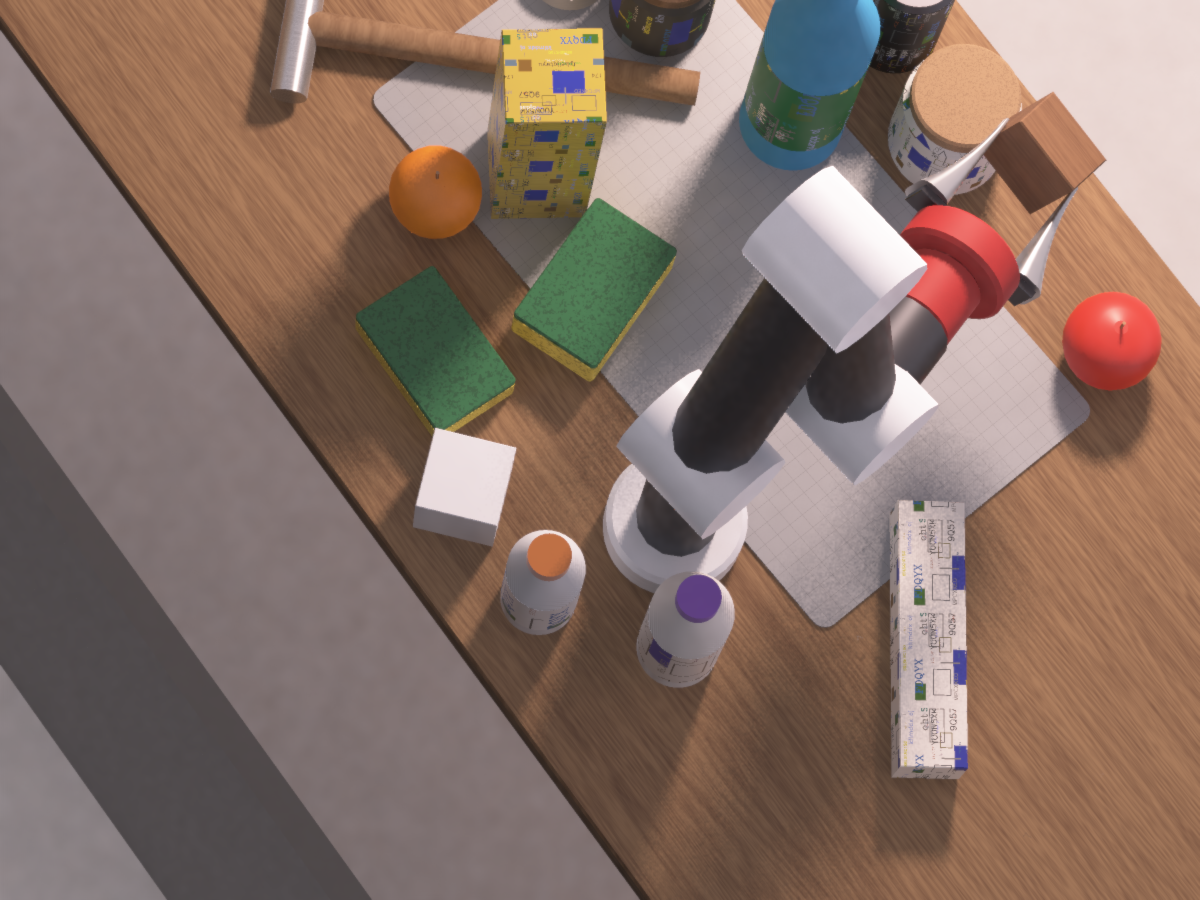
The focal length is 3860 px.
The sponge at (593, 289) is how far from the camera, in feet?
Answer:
9 feet
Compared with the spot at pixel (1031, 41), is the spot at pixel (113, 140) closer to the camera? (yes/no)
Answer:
yes
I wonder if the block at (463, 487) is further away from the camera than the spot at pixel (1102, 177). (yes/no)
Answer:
no
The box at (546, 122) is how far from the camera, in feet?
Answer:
8 feet
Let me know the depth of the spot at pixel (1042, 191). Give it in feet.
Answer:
8 feet
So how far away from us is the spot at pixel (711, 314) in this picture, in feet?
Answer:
9 feet
